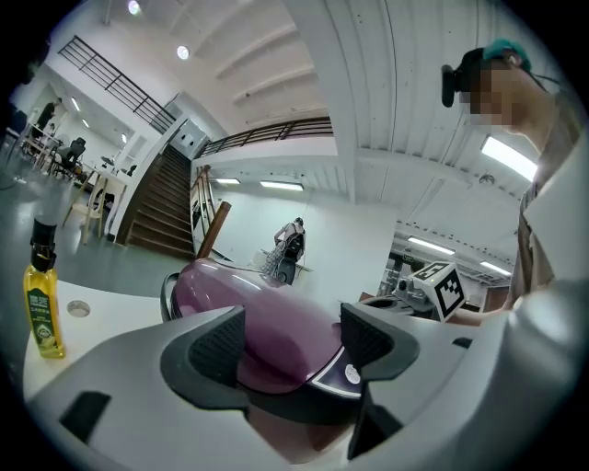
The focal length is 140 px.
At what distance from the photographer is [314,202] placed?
3199 millimetres

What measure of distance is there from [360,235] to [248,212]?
3.011 m

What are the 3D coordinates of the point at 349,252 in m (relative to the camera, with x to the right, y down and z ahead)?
(1.078, 0.288, 2.580)

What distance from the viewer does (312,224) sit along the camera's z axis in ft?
9.980

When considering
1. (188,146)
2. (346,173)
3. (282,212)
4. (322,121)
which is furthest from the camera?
(188,146)

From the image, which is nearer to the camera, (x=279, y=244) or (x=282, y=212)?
(x=279, y=244)

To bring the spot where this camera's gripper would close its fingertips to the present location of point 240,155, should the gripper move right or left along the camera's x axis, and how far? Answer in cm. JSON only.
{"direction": "left", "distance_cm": 121.6}

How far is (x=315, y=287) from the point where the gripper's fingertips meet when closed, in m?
2.712

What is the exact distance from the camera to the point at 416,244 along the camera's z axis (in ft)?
10.337

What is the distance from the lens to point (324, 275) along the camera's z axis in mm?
2628

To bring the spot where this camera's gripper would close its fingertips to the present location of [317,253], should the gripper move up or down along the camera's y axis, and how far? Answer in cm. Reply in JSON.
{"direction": "down", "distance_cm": 26.9}

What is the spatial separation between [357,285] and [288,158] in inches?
102.00

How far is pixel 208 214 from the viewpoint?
256.6 cm

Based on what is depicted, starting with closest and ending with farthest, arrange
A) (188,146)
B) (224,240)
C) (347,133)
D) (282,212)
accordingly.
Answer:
1. (347,133)
2. (282,212)
3. (224,240)
4. (188,146)

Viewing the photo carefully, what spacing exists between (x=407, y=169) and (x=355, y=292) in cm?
214.9

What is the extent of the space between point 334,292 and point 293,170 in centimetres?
264.8

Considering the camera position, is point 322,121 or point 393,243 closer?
point 322,121

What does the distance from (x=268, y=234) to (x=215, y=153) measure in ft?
9.920

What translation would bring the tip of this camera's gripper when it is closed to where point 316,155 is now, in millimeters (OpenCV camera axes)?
(334, -1300, 1812)

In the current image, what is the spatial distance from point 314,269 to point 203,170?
4.081m

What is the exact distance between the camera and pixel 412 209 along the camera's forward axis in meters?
2.278

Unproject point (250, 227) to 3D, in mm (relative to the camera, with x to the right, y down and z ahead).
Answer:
(-1174, -276, 3715)

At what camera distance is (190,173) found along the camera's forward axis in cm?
378.0

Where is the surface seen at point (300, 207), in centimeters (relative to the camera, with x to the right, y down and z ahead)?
(16.6, -73.3, 330.7)

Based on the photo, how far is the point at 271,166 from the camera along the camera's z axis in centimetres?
299.7

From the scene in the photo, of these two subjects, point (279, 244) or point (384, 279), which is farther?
point (384, 279)

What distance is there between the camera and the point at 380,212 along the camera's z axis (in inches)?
100.49
